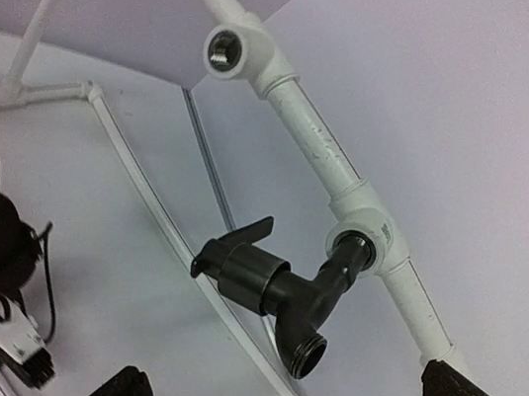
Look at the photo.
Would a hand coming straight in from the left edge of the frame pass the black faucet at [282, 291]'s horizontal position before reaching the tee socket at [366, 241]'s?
Yes
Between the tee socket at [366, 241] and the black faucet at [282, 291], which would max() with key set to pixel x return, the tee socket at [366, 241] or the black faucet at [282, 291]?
The tee socket
